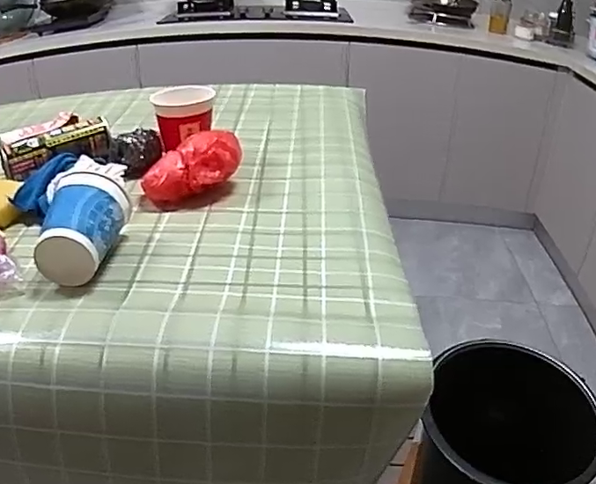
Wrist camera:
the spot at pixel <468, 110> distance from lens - 204 cm
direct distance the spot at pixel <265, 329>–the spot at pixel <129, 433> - 12 cm
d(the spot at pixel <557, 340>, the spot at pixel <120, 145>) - 163 cm
